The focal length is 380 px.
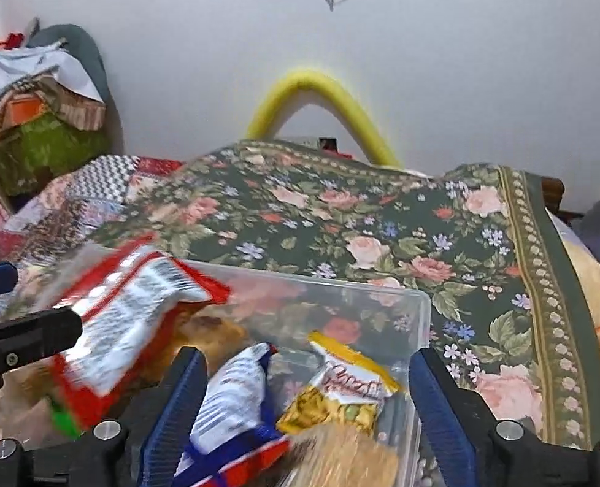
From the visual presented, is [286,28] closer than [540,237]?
No

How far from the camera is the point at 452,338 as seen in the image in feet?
0.907

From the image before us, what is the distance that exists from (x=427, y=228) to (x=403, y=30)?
969 millimetres

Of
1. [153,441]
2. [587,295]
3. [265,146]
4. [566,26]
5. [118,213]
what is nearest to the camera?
[153,441]

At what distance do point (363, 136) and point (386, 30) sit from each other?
1.321 ft

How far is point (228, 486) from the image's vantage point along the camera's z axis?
0.486 feet

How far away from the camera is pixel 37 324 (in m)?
0.119

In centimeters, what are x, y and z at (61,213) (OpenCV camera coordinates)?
(-64.7, -8.8, 88.4)

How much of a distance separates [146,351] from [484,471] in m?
0.170

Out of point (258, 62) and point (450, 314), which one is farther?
point (258, 62)

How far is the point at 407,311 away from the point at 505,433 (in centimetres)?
14.7

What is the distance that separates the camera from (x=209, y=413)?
0.159 meters

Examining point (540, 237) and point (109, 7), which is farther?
point (109, 7)

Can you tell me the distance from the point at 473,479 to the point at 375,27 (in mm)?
1313

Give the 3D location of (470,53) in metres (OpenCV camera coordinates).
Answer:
(0.561, -0.642, 1.060)

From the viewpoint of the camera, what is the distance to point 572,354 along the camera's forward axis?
232mm

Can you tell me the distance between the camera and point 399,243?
39.6 centimetres

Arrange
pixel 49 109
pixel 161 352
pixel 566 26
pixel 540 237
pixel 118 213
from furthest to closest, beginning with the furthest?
pixel 49 109 → pixel 566 26 → pixel 118 213 → pixel 540 237 → pixel 161 352

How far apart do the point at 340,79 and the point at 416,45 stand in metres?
0.294

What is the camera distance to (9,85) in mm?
1069

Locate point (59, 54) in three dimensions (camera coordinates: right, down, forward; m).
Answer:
(-0.991, -0.792, 1.192)

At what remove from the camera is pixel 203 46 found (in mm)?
1279

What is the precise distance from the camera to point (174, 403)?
8.4 centimetres
